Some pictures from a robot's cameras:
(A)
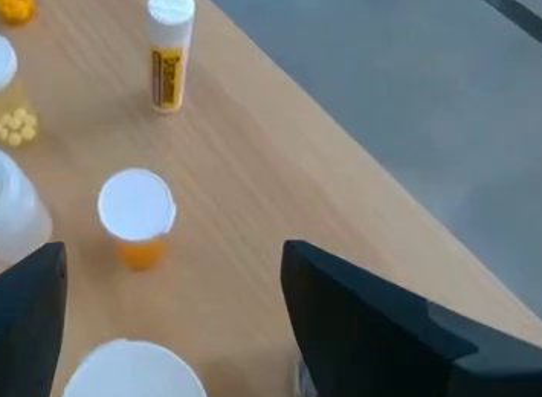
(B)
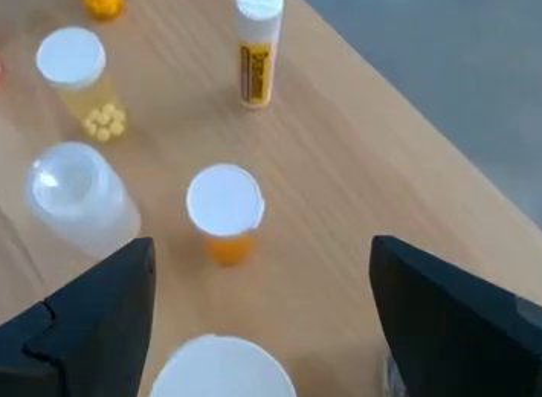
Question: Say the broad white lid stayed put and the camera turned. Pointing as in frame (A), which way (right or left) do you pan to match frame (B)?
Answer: left

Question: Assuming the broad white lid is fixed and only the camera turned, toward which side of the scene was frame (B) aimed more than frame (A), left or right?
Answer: left

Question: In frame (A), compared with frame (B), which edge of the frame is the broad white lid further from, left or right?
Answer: right

